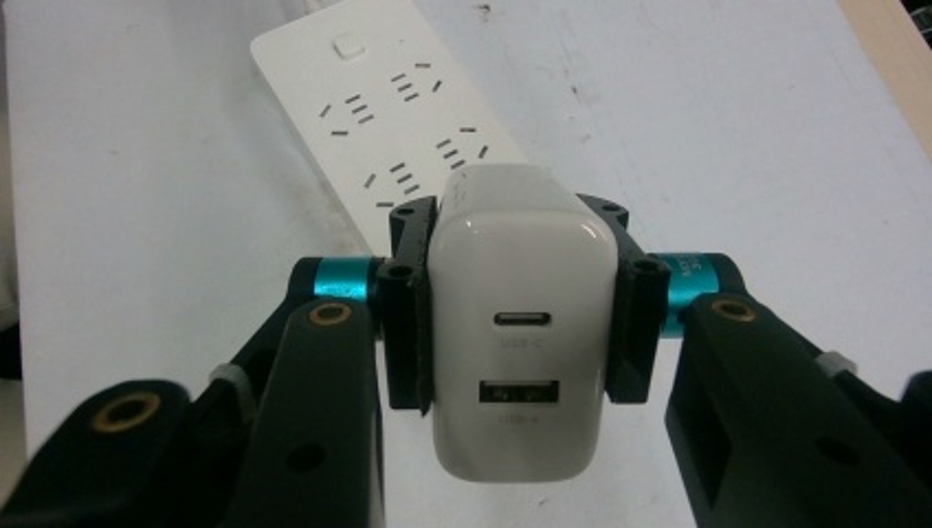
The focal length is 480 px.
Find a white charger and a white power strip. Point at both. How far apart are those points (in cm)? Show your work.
White charger: at (522, 258), depth ≈ 7.9 cm
White power strip: at (392, 117), depth ≈ 22.9 cm
Difference in the image plane ≈ 8.2 cm
Depth difference = 22.9 - 7.9 = 15.0 cm
Distance = sqrt(difference in the image plane^2 + depth difference^2) = sqrt(8.2^2 + 15.0^2) = 17.1 cm
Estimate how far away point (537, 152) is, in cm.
26.6
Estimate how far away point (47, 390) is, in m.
0.21
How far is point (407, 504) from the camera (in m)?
0.21
